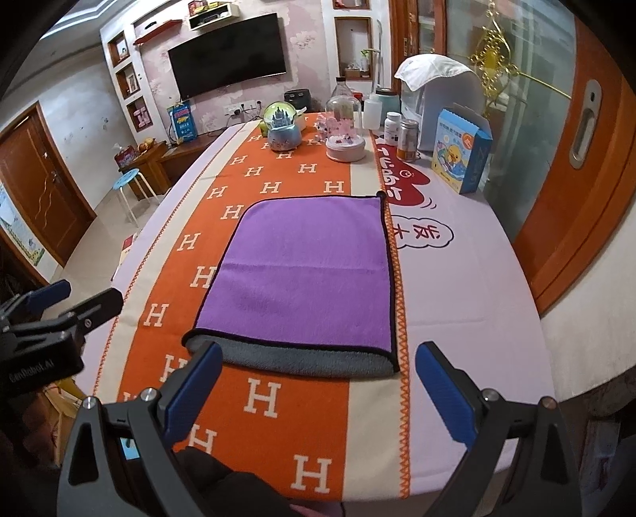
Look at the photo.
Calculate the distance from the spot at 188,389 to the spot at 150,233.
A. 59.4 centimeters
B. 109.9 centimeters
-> A. 59.4 centimeters
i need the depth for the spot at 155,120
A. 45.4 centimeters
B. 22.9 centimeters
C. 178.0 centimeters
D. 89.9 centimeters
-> C. 178.0 centimeters
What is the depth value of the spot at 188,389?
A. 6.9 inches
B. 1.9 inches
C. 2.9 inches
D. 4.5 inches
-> C. 2.9 inches
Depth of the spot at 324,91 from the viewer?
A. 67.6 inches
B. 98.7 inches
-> A. 67.6 inches
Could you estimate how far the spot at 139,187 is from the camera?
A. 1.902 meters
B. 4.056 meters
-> A. 1.902 meters
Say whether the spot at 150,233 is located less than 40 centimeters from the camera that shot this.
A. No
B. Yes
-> A. No
